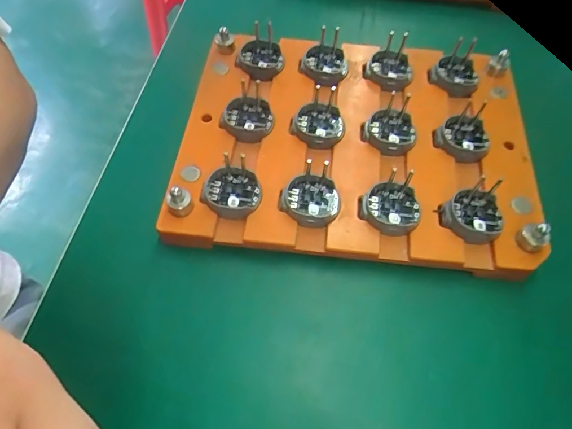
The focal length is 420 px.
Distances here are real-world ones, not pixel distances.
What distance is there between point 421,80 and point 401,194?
89 millimetres

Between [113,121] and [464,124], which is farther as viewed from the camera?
[113,121]

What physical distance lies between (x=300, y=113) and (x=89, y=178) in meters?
1.004

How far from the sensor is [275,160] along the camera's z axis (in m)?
0.242

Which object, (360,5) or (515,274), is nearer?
(515,274)

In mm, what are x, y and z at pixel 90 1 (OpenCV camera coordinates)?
(-777, -845, 1677)

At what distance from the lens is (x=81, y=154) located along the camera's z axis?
1116mm

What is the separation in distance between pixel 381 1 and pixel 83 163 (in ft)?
3.253

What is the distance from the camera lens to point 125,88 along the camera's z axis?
129.0 centimetres

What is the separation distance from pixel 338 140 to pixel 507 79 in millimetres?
114

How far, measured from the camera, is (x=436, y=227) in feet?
0.677

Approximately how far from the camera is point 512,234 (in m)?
0.205

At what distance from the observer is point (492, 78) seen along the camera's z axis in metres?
0.257

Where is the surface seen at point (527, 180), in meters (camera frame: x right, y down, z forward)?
(0.126, -0.018, 0.220)

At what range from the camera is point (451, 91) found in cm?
25.5

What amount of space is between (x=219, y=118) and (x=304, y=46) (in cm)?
7.3

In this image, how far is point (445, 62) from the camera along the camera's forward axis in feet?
0.841

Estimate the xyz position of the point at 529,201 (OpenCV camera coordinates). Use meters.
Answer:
(0.122, -0.006, 0.212)

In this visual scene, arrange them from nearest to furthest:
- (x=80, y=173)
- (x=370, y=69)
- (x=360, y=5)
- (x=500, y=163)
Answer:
(x=500, y=163) → (x=370, y=69) → (x=360, y=5) → (x=80, y=173)

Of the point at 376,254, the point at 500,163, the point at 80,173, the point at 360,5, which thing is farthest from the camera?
the point at 80,173

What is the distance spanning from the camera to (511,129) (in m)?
0.233

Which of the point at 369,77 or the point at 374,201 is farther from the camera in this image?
the point at 369,77

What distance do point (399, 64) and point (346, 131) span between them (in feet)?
0.212
